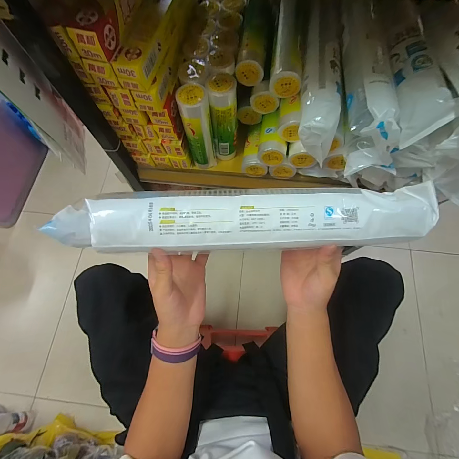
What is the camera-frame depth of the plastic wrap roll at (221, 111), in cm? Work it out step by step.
Opposite edges: (220, 73), (224, 160)
Physical size parallel to the image plane ≈ 19.4 cm
Size in the image = √((224 - 220)² + (160 - 73)²) = 87 px
Focal length ≈ 240 px
Distance from the camera = focal length · physical size / size in the image = 240 · 19.4 / 87 = 53.5 cm
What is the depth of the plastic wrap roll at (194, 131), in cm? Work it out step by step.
Opposite edges: (187, 83), (210, 168)
Physical size parallel to the image plane ≈ 19.5 cm
Size in the image = √((210 - 187)² + (168 - 83)²) = 88 px
Distance from the camera = focal length · physical size / size in the image = 240 · 19.5 / 88 = 53.2 cm
